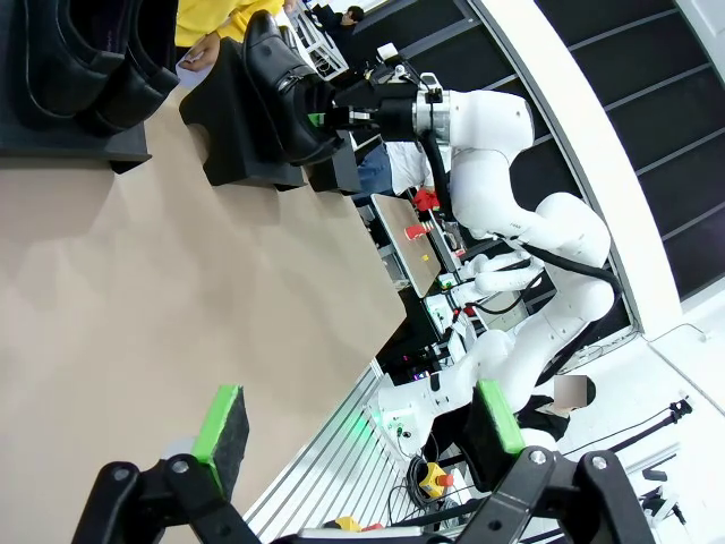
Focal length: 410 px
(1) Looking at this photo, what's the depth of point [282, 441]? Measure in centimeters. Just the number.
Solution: 47.3
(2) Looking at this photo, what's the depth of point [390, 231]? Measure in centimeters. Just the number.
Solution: 199.4
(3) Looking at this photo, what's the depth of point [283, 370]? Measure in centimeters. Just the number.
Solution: 54.6
